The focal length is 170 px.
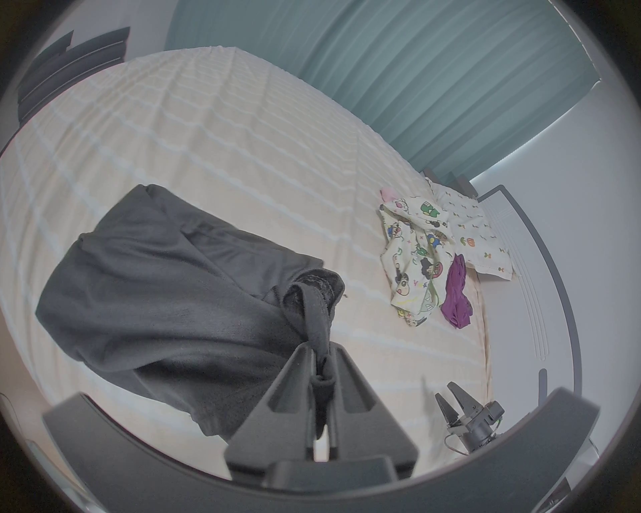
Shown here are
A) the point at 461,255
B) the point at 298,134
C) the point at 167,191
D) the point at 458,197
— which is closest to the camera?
the point at 167,191

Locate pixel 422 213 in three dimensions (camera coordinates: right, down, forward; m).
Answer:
(0.247, -0.104, 0.371)

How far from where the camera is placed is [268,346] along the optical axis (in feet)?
0.543

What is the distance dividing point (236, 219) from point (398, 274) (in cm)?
30.8

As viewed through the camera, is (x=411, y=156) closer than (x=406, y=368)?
No

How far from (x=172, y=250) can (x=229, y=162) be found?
188 millimetres

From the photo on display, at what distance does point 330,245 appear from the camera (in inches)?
11.57

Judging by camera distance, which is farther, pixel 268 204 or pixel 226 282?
pixel 268 204

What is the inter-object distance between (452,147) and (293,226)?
1617 mm

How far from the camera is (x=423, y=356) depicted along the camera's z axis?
12.20 inches

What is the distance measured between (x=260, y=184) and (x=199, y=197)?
101 mm

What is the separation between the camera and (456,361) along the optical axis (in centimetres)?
37.6

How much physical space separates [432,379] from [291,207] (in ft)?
1.557

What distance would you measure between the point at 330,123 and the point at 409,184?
44.1 centimetres

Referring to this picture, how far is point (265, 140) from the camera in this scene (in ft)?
1.071

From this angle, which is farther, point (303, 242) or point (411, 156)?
point (411, 156)

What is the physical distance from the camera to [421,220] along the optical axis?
354mm

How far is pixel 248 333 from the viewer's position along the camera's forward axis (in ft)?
0.519

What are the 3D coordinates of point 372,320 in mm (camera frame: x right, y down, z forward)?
(89, 108, 276)

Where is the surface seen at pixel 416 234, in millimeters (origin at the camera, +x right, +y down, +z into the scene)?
(232, -53, 380)

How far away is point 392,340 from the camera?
28.2 centimetres

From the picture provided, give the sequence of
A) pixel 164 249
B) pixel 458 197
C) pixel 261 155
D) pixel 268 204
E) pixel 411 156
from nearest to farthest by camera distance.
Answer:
pixel 164 249 → pixel 268 204 → pixel 261 155 → pixel 458 197 → pixel 411 156

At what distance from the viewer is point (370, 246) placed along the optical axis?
35.6cm
